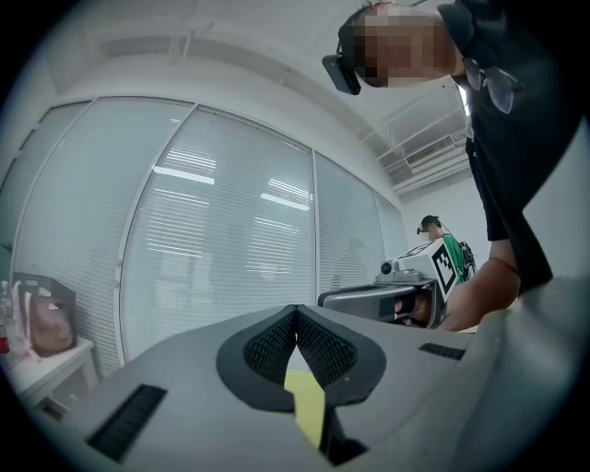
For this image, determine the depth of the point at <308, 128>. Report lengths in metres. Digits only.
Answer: 1.28
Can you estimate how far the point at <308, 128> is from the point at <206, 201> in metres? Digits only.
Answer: 1.33
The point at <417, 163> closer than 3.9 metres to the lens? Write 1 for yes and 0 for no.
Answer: 1
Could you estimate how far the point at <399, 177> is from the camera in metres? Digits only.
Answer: 2.25
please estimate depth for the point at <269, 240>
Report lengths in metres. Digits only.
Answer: 0.79
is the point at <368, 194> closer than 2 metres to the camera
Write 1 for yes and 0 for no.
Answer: 1
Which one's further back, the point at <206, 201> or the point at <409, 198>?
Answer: point at <409, 198>
